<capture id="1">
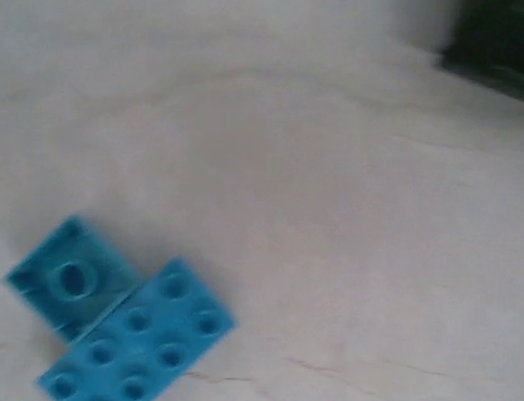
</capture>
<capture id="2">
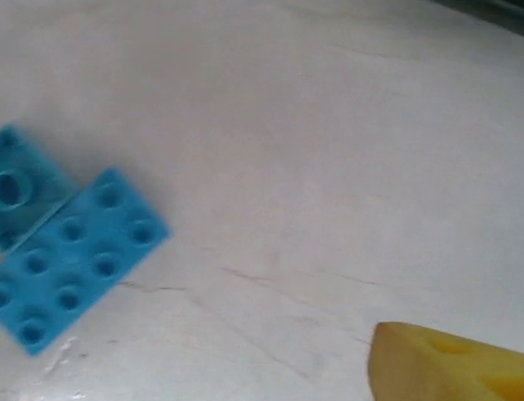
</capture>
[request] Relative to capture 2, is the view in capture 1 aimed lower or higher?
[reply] higher
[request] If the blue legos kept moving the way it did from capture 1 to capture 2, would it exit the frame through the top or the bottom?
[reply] the top
